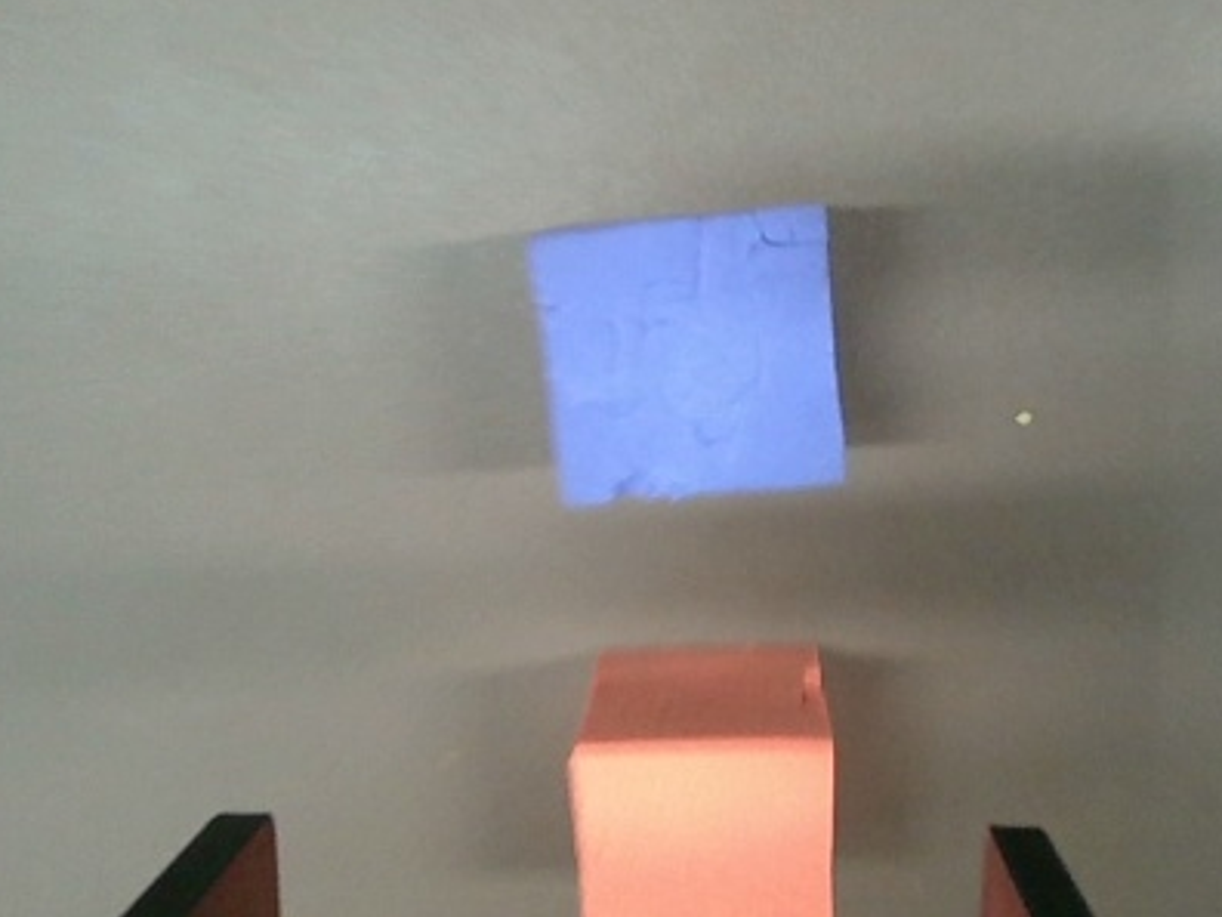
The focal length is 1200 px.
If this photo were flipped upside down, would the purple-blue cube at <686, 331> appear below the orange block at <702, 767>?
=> yes
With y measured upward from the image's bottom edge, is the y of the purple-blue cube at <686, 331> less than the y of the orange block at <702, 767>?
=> no
